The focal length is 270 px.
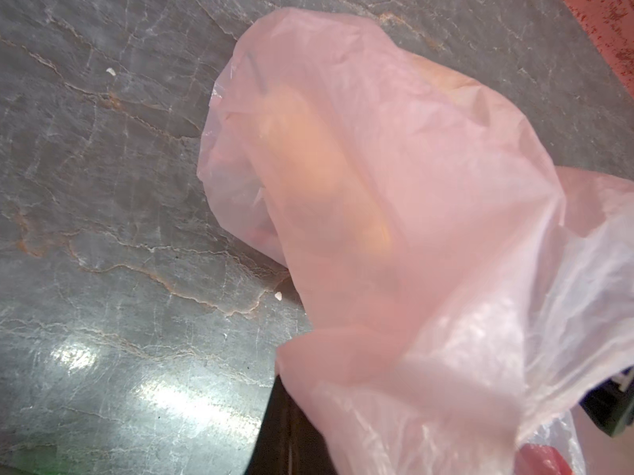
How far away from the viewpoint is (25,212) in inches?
5.64

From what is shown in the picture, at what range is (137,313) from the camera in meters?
0.17

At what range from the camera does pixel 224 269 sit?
19.3cm

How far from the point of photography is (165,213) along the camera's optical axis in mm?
178

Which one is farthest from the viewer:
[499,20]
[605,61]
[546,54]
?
[605,61]

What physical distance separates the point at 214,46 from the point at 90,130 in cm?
10.8

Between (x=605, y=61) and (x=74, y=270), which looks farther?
(x=605, y=61)

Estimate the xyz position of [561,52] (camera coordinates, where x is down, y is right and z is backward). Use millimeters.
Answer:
(-250, 349, -425)

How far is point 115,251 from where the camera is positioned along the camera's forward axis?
0.534 feet

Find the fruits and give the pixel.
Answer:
(303, 143)

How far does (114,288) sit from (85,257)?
25 mm

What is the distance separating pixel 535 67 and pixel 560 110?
70mm

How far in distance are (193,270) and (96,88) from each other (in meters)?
0.13

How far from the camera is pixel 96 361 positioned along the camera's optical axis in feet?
0.51

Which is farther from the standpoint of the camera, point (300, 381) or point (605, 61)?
point (605, 61)

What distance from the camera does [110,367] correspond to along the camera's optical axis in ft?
0.52

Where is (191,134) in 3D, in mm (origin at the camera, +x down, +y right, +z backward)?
(-71, -93, -189)

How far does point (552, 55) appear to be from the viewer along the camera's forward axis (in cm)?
41.4
